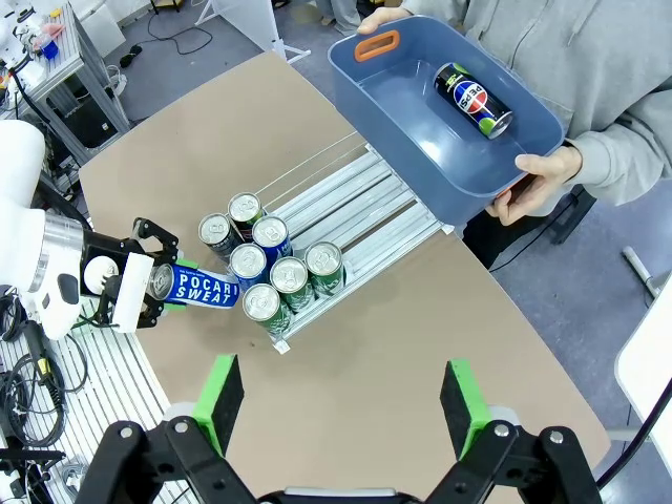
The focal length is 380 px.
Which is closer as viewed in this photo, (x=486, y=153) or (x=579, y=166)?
(x=579, y=166)

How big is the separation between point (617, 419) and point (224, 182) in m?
1.879

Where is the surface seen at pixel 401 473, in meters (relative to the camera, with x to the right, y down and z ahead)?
(0.106, 0.339, 0.535)

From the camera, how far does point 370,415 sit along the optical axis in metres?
0.571

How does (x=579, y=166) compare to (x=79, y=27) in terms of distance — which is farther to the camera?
(x=79, y=27)

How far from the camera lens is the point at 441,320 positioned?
61.8 cm

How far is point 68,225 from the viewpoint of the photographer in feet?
1.061

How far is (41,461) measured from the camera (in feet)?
1.822

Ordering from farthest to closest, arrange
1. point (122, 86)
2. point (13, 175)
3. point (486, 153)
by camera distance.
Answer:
point (122, 86) > point (486, 153) > point (13, 175)

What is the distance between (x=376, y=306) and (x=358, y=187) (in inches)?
9.04

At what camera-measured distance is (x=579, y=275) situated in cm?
153.2

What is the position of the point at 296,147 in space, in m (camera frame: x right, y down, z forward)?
(-0.080, -0.236, 0.756)

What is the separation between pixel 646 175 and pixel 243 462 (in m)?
0.784

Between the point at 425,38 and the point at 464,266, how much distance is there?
39.4 cm

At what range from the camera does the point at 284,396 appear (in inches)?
23.19

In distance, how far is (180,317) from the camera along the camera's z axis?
0.644 meters

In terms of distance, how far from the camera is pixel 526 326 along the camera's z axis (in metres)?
0.606
